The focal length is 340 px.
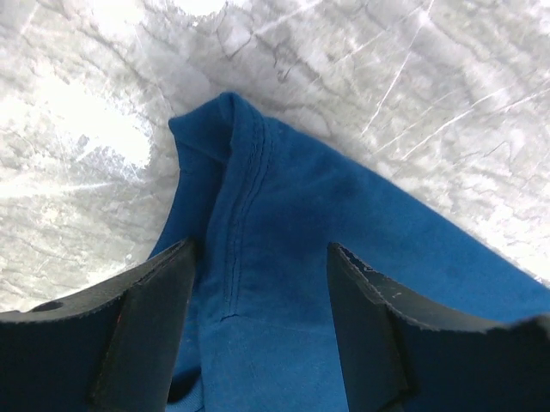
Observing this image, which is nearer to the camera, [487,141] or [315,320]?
[487,141]

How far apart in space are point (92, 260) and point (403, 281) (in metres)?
0.150

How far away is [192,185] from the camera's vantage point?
0.140 m

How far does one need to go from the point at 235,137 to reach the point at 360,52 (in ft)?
0.190

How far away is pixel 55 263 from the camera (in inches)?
5.88

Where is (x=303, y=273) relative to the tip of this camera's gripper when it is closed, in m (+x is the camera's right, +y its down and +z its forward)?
(0.020, 0.013, 0.011)

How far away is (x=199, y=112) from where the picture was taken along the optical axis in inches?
5.03

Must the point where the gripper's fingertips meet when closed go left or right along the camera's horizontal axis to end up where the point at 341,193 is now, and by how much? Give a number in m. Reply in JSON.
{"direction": "right", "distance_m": 0.035}

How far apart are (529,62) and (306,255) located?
124 mm

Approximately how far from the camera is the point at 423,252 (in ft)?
0.543

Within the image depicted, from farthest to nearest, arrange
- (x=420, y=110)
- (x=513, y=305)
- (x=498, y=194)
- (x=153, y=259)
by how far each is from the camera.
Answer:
(x=513, y=305), (x=498, y=194), (x=420, y=110), (x=153, y=259)

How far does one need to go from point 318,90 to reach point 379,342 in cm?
9.5

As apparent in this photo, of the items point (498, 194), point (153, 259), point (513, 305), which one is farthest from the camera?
point (513, 305)

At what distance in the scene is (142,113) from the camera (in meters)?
0.127

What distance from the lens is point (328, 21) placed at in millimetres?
122

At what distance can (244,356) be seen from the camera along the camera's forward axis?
0.175m

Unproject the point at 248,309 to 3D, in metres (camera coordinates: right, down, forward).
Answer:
(-0.012, 0.049, 0.164)

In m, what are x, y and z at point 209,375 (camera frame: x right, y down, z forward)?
(-0.034, 0.088, 0.176)

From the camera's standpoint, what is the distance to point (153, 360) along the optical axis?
10.1 cm

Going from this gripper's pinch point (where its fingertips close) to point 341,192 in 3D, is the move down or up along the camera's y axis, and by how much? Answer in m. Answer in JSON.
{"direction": "up", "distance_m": 0.024}

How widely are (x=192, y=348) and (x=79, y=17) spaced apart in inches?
5.88

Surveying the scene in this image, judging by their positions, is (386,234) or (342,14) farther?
(386,234)

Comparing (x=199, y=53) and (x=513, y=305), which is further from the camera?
(x=513, y=305)

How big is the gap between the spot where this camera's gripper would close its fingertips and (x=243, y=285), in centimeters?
2.2

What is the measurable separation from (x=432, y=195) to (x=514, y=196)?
1.75 inches

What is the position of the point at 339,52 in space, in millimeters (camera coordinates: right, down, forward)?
(25, -59, 127)

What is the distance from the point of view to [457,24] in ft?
0.420
